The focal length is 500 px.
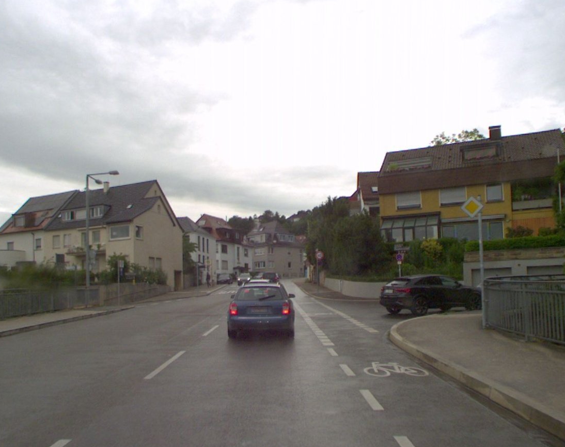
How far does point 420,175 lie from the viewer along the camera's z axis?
132 feet

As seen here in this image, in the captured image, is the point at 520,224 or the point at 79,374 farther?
the point at 520,224

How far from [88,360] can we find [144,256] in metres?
39.9

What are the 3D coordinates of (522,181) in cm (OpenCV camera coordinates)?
(1776, -288, 3923)

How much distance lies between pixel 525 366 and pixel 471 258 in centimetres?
2676

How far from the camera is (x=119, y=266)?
40.7 m

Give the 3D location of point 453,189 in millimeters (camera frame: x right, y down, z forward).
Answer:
(12916, -2384, 39708)

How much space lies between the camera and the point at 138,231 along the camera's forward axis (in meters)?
54.7

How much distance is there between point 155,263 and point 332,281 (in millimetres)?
17999

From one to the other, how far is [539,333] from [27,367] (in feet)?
32.4

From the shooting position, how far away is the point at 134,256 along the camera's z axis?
4701 cm

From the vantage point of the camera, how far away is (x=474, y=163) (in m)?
39.7

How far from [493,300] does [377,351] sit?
3577mm

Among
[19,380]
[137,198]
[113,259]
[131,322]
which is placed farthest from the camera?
[137,198]

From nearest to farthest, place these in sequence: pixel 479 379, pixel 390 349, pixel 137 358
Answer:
1. pixel 479 379
2. pixel 137 358
3. pixel 390 349

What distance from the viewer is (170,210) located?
57.0 m

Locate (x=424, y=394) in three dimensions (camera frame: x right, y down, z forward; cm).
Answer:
(182, 221, 644)

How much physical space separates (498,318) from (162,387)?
26.9 feet

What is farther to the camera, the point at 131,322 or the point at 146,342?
the point at 131,322

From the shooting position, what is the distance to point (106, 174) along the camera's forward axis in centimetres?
3148

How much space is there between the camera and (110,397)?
6.35 m

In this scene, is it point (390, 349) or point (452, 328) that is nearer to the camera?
point (390, 349)

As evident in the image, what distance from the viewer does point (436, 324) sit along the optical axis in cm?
1390
